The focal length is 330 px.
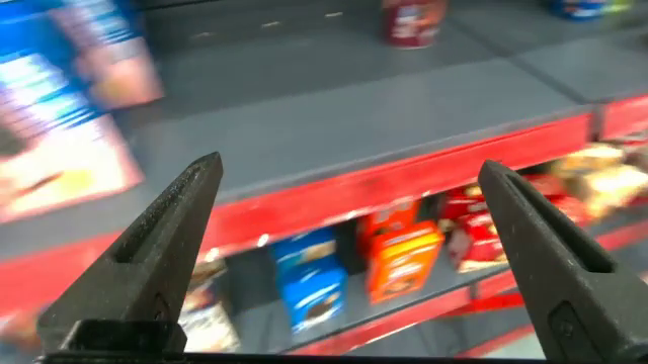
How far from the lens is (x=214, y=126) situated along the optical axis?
318 millimetres

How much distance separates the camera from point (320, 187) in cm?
27.0

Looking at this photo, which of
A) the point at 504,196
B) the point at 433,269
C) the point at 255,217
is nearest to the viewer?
the point at 504,196

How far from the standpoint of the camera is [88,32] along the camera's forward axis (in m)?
0.28

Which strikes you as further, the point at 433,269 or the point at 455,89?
the point at 433,269

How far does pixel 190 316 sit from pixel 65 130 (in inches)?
13.28

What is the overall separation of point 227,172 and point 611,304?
0.25 m

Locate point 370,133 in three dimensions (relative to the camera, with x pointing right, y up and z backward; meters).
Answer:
(0.044, 0.047, -0.311)

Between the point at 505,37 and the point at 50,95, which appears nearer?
the point at 50,95

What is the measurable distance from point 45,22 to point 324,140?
20.8cm

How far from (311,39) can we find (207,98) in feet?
0.57

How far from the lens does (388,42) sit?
0.44 m

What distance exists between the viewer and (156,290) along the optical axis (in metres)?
0.08

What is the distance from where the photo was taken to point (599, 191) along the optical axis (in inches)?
25.57

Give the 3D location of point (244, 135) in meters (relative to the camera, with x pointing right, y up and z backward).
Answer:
(-0.072, 0.045, -0.309)

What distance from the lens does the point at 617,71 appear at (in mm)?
388

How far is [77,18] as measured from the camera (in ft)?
0.88

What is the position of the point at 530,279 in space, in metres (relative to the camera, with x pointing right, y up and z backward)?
(0.058, -0.026, -0.093)

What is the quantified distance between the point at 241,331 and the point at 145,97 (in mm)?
427

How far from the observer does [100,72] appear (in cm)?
30.4

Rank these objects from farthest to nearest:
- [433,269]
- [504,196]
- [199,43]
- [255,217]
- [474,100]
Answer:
[433,269] → [199,43] → [474,100] → [255,217] → [504,196]

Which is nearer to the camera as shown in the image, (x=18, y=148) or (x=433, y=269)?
(x=18, y=148)

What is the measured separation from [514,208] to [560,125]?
29.8 cm
